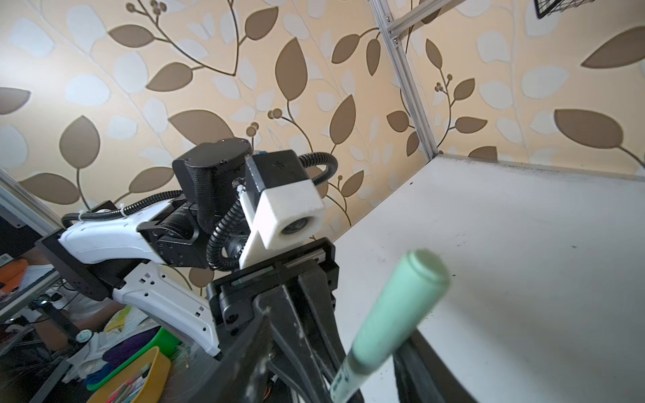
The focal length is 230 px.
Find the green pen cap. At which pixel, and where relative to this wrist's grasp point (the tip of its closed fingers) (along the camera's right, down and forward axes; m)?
(401,306), offset (0.019, -0.024, -0.036)

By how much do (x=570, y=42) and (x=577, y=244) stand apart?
13.14 inches

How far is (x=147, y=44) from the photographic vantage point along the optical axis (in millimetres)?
535

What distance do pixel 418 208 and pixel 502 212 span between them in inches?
7.86

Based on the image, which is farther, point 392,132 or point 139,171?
point 392,132

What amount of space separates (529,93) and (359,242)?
1.712 ft

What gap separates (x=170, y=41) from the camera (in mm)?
548

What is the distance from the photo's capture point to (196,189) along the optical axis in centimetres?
19.8

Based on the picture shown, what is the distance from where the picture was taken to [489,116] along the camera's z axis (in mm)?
609

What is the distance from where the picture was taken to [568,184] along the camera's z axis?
468mm

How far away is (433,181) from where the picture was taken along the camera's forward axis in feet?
2.346

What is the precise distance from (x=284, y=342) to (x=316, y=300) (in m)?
0.031

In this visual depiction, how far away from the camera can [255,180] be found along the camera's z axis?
0.396ft

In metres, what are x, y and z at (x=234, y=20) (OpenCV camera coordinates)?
(-0.248, -0.423, 0.583)

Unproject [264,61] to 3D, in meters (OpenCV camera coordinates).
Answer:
(-0.184, -0.349, 0.628)

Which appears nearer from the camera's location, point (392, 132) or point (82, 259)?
point (82, 259)

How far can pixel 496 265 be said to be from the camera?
1.379 feet

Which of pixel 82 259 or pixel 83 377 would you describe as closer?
pixel 82 259
